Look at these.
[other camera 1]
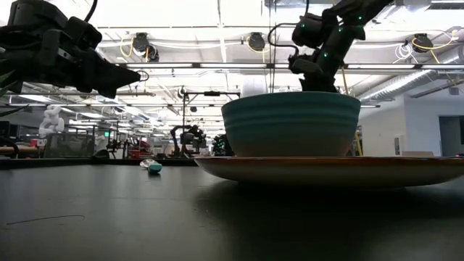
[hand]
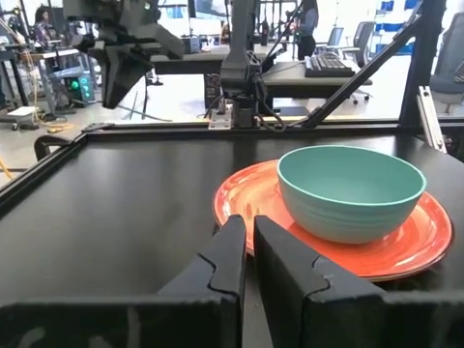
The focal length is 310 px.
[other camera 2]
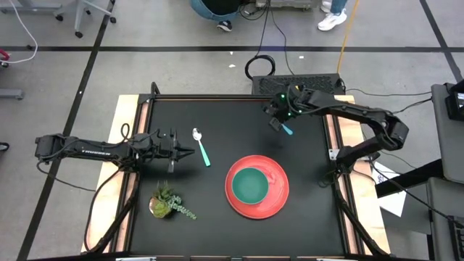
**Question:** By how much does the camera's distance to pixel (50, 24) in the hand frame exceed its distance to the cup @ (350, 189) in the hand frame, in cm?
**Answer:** 336.2

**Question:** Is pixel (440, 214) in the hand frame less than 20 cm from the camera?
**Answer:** No

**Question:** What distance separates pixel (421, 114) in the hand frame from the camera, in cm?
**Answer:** 64.6

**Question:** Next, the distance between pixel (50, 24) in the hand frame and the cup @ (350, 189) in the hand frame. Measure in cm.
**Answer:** 452.6

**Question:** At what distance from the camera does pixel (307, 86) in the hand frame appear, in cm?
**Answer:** 97.8

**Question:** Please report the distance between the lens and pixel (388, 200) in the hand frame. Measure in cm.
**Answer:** 35.9

